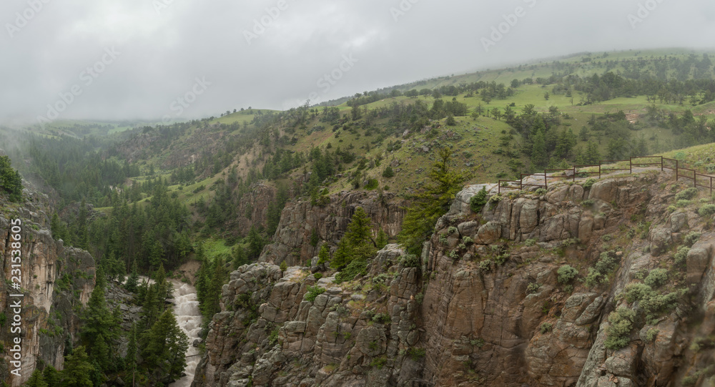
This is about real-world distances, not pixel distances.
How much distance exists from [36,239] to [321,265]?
1514 inches

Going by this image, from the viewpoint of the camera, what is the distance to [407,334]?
31547mm

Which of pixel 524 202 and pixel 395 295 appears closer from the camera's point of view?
pixel 524 202

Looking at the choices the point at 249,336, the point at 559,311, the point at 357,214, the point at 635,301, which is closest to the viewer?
the point at 635,301

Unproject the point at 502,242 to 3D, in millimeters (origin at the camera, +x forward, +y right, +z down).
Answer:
(27141, 10121, 3399)

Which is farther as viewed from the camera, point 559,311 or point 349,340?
point 349,340

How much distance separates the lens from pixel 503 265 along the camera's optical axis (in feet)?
86.8

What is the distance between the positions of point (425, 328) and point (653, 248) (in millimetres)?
16994

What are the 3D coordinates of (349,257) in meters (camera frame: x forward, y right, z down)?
(46.16, -0.98, 7.65)

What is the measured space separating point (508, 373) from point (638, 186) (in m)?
14.3

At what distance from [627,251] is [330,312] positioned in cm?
2379

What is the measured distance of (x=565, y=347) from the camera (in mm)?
22141

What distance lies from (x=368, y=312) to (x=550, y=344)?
15.2 meters

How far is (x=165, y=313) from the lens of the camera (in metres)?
62.2

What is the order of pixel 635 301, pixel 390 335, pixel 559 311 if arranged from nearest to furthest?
pixel 635 301 < pixel 559 311 < pixel 390 335

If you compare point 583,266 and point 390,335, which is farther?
point 390,335

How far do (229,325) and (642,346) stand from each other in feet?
134

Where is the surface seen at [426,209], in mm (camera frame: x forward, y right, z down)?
(36469, 6481, 1477)

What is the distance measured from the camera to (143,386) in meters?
58.0

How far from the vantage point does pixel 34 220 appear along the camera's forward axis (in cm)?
5666

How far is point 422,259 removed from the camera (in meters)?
32.8

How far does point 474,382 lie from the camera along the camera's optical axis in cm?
2641

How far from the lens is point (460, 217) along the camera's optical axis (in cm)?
3053
